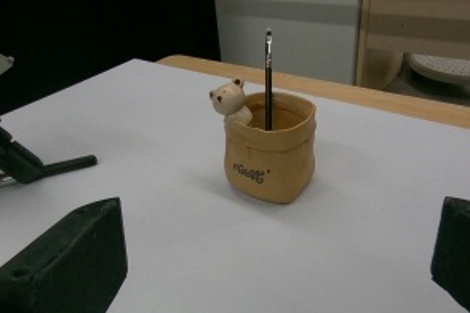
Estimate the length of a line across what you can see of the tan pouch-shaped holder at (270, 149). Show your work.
Physical size ≈ 7.6 cm
Opposite edges: (226, 145), (314, 149)
Size in pixels = √((314 − 226)² + (149 − 145)²) = 88 px
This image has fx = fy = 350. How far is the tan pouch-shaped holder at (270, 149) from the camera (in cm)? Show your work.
Distance from the camera = focal length × physical size / size in pixels = 350 × 7.6 / 88 = 30.2 cm
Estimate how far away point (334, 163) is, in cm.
35.5
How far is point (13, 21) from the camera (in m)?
1.044
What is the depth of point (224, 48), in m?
1.771
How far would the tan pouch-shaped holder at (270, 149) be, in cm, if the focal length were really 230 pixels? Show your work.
Distance from the camera = focal length × physical size / size in pixels = 230 × 7.6 / 88 = 19.9 cm
